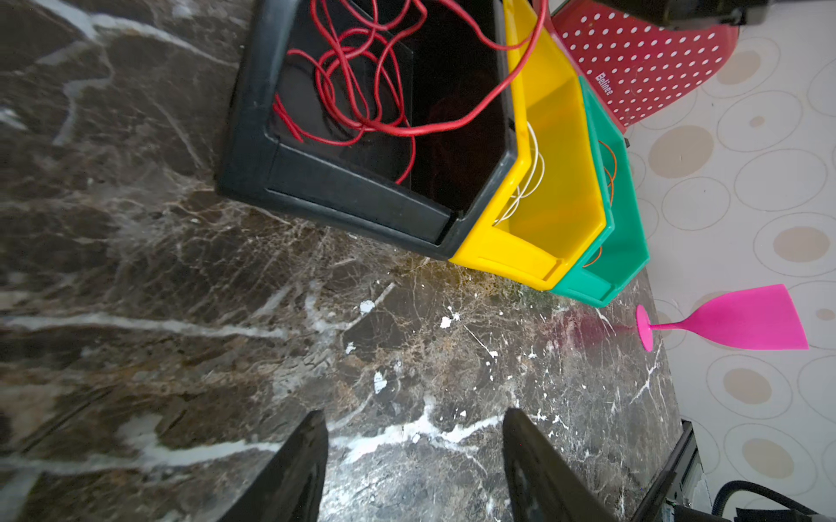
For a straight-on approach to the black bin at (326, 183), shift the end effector 3.6 centimeters to the left and 6.0 centimeters up.
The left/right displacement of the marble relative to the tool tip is 8.6 centimeters to the left.
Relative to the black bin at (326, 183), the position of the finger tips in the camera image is lower.
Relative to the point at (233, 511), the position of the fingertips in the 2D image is higher.
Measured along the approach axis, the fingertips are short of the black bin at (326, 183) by 5.9 centimeters.
